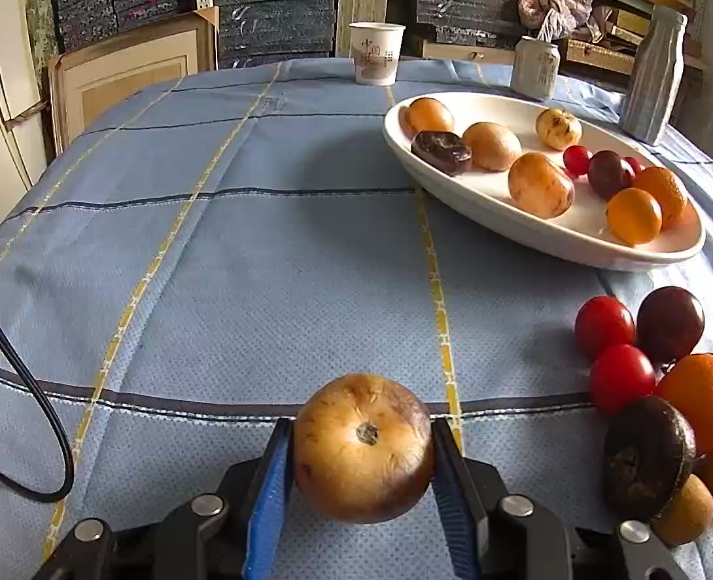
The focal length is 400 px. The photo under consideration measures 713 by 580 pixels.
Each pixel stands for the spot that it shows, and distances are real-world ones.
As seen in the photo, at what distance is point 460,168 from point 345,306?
0.135 m

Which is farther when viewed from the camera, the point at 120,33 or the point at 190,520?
the point at 120,33

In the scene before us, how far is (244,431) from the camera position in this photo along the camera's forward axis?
142 mm

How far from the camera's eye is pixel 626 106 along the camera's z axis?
43.3cm

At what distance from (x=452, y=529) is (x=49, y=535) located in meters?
0.149

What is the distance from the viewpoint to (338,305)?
0.626ft

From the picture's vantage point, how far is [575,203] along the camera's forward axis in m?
0.257

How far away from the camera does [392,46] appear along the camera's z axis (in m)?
0.447

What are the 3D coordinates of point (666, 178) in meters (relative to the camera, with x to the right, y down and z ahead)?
(0.222, -0.088, 0.219)

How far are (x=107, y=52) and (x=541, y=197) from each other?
1.436 m

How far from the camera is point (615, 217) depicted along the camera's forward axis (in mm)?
217

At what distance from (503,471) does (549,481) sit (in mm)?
19

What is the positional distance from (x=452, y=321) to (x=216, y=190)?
0.190 metres

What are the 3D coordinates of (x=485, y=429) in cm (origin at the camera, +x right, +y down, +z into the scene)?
(5.0, 5.3, 14.4)

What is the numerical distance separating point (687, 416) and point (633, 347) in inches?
1.59

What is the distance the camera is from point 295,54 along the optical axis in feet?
3.908

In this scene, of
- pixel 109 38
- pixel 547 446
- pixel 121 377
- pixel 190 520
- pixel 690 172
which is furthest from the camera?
pixel 109 38

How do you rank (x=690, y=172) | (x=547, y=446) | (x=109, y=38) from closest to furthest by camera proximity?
(x=547, y=446)
(x=690, y=172)
(x=109, y=38)

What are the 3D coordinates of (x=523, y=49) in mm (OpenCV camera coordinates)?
(227, -340, 451)

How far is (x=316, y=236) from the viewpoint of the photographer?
0.757ft

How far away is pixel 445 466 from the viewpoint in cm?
9.2

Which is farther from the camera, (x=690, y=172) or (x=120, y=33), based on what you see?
(x=120, y=33)
